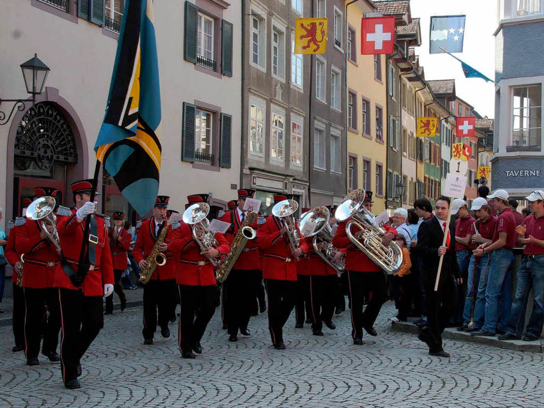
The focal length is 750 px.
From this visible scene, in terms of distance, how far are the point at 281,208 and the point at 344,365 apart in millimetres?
2479

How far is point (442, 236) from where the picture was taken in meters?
9.72

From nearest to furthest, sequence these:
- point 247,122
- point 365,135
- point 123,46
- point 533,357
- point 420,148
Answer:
point 123,46, point 533,357, point 247,122, point 365,135, point 420,148

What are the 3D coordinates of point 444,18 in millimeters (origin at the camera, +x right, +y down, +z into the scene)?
(4595, -4934, 19983)

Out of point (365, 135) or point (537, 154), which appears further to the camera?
point (365, 135)

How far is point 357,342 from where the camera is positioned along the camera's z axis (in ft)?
33.5

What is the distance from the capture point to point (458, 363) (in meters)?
8.84

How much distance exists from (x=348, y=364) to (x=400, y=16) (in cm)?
3948

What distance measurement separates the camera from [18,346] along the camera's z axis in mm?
9595

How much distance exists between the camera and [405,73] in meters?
47.3

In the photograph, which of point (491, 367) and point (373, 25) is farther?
point (373, 25)

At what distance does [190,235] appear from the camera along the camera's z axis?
9.34 metres

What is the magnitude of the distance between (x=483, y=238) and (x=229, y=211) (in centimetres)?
407

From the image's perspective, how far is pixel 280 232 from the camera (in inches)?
393

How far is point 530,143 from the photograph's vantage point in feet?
68.9

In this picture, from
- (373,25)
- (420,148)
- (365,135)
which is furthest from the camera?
(420,148)

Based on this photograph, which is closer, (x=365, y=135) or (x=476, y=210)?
(x=476, y=210)

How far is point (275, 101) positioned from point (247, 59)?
280 centimetres

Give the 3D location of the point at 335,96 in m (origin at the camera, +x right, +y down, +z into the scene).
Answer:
(2.98, -5.05, 35.34)

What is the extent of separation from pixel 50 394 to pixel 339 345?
4.39 metres

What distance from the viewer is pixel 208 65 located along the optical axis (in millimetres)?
23313

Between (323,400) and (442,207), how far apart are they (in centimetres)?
397

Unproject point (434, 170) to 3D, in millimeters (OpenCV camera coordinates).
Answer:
(13077, -2692, 60402)
